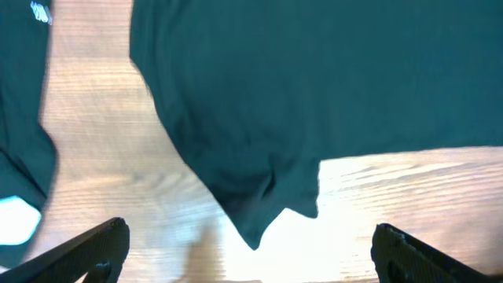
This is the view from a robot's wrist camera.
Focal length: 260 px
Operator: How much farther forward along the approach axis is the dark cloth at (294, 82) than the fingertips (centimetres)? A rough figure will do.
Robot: About 30 centimetres along the axis.
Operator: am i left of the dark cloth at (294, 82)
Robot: yes
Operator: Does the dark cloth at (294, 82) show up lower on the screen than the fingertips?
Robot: No.
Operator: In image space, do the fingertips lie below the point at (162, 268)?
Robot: No.
